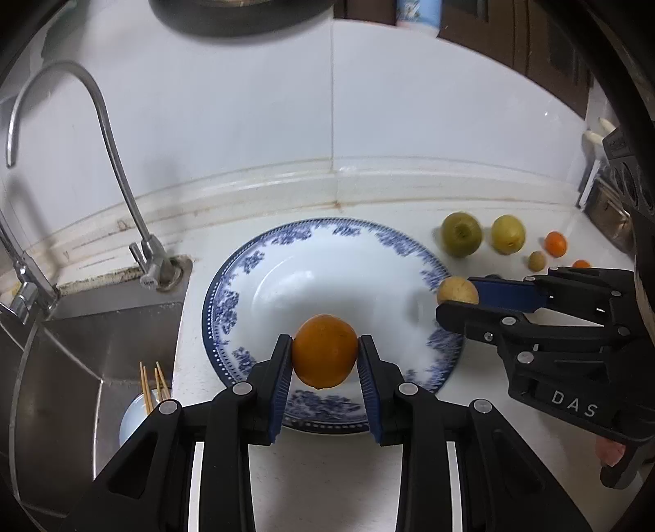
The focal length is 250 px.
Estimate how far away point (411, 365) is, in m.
0.160
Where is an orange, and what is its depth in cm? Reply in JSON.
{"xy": [324, 348], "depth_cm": 10.2}
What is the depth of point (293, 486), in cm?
11.1
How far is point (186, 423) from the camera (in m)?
0.062
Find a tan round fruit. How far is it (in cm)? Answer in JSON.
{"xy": [453, 289], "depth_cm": 13.0}
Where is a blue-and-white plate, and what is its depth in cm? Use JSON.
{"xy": [362, 272], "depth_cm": 23.0}
